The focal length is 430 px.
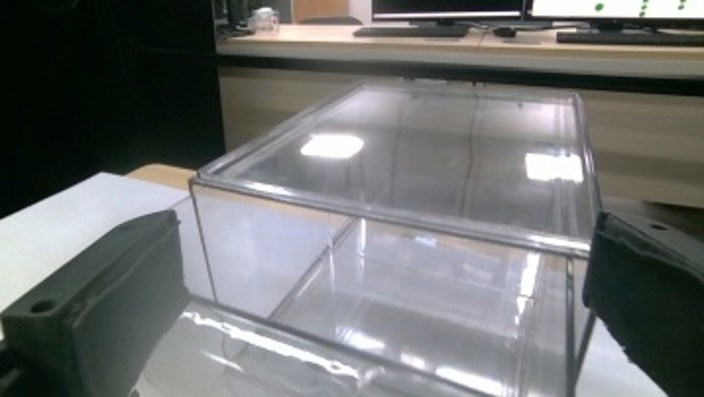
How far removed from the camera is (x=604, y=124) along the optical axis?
1.459m

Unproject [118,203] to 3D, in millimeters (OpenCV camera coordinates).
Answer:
(-347, 7, 627)

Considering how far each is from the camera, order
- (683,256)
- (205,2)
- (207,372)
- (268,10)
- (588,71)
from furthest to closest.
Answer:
(268,10), (205,2), (588,71), (207,372), (683,256)

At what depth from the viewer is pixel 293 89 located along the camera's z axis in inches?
71.58

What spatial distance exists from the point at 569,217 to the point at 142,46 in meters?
1.770

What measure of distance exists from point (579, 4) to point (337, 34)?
3.030 feet

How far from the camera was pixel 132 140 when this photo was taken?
66.29 inches

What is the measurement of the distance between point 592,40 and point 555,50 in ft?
0.629

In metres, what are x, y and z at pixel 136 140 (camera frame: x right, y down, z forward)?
(-0.860, -0.232, 1.683)

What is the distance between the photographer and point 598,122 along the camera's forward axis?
57.51 inches

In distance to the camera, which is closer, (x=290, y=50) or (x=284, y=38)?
(x=290, y=50)

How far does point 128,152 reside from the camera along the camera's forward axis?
1709 mm

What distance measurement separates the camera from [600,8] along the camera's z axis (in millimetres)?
1545

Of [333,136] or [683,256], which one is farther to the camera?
[333,136]

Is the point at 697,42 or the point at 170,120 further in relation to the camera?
the point at 170,120

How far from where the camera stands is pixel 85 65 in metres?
1.640

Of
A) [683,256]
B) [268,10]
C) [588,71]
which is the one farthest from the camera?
[268,10]

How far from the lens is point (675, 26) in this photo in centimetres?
149.9

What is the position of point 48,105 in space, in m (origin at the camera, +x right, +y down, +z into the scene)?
(-1.109, -0.341, 1.524)

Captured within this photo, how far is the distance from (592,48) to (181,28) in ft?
4.455

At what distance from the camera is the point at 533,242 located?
0.135 metres

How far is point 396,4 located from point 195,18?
34.30 inches
